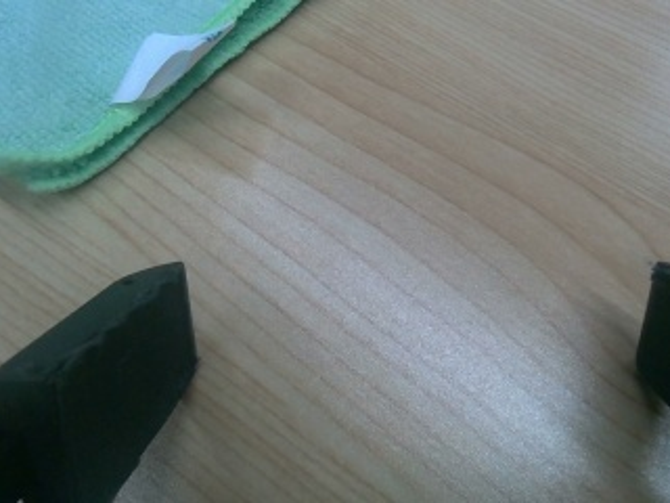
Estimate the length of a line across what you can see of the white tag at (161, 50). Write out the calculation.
Physical size ≈ 1.3 cm
Edges: (147, 36), (183, 74)
Size in pixels = √((183 − 147)² + (74 − 36)²) = 52 px
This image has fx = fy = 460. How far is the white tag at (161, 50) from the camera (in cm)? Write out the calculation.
Depth = focal length × physical size ÷ size in pixels = 460 × 1.3 ÷ 52 = 11.5 cm
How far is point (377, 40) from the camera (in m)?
0.138
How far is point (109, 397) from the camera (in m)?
0.062
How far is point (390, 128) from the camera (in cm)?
12.3
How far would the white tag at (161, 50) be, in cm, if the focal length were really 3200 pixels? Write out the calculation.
Depth = focal length × physical size ÷ size in pixels = 3200 × 1.3 ÷ 52 = 80.0 cm
